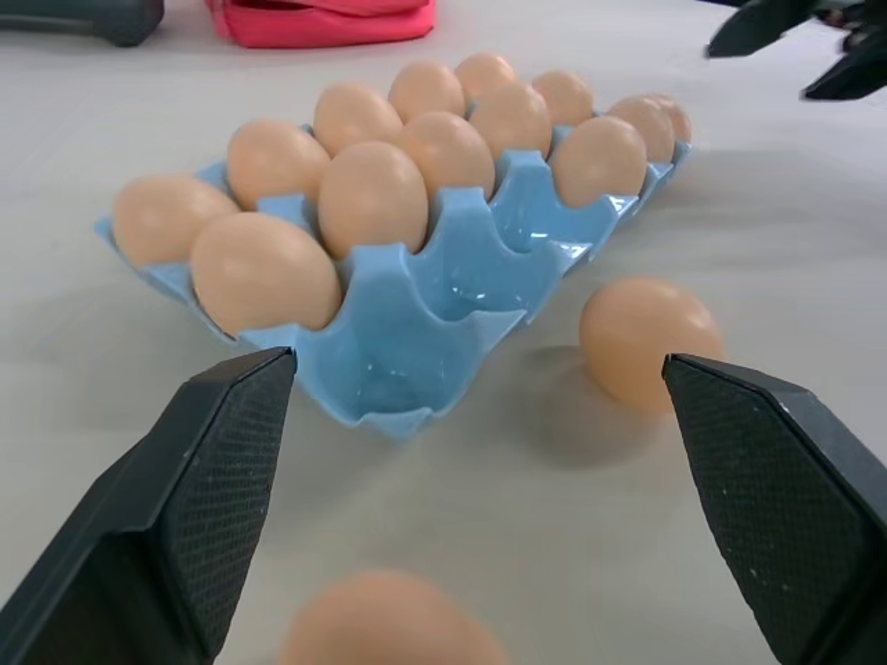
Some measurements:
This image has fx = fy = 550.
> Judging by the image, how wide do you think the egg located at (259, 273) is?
3.8 cm
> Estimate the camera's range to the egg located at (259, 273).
14.8 cm
